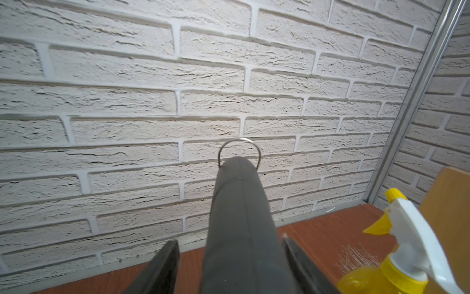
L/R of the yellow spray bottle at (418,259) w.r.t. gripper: Right.
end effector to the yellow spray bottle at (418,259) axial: 1.1 inches.
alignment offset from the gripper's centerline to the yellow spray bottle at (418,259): 6.7 inches to the right; 2.4 inches down.
